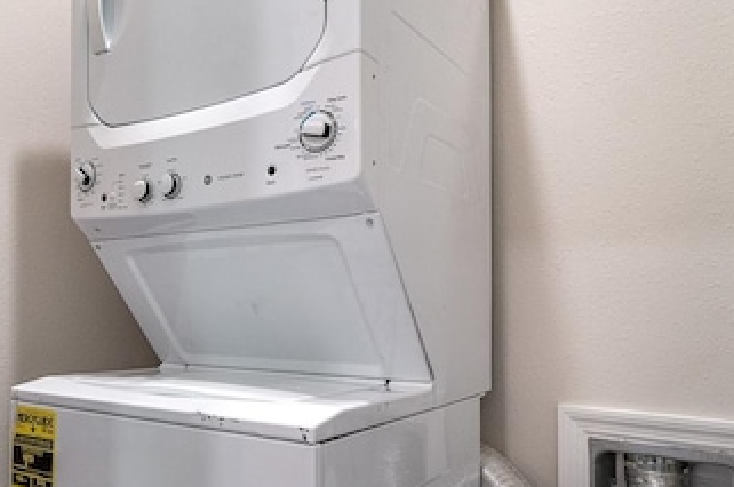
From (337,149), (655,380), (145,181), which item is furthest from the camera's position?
(655,380)

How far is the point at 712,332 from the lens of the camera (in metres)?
1.41

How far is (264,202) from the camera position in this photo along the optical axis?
109 cm

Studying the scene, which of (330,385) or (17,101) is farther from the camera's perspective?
(17,101)

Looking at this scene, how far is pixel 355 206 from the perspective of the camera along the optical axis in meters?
1.06

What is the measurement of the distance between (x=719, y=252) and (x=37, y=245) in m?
1.59

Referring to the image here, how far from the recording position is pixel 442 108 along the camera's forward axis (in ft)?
4.38

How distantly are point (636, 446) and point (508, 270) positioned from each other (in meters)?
0.48

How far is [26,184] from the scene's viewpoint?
150 centimetres

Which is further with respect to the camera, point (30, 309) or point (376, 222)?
point (30, 309)

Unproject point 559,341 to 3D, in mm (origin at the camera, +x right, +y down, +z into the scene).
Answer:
(436, 239, 1543)

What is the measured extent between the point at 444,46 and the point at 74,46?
83 centimetres

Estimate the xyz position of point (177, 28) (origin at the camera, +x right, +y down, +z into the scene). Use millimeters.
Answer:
(-388, -429, 1227)

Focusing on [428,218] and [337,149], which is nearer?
[337,149]

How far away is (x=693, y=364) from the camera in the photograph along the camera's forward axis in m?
1.42

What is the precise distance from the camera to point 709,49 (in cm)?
145

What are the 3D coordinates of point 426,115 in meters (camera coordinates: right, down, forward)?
(0.10, -0.24, 1.26)

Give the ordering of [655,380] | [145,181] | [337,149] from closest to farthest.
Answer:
1. [337,149]
2. [145,181]
3. [655,380]

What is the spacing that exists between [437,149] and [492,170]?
0.39 metres

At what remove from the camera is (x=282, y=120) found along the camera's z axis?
1.08m

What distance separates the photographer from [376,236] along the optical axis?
1.09m

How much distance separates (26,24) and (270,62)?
876 mm

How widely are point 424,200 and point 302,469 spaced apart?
1.89 ft
